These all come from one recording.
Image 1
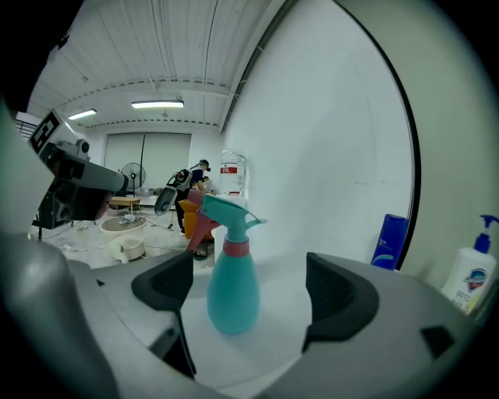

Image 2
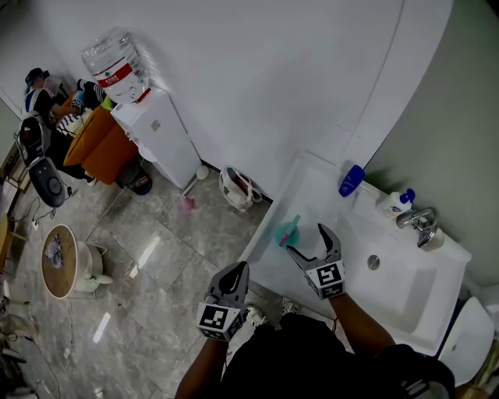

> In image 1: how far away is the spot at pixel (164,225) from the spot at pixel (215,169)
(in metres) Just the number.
2.34
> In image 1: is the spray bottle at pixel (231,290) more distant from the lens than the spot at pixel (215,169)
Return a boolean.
False
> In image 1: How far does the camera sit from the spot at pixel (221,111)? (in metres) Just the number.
2.79
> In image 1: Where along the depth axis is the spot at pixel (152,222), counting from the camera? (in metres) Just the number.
2.14
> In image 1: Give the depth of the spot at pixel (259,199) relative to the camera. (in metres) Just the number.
0.87
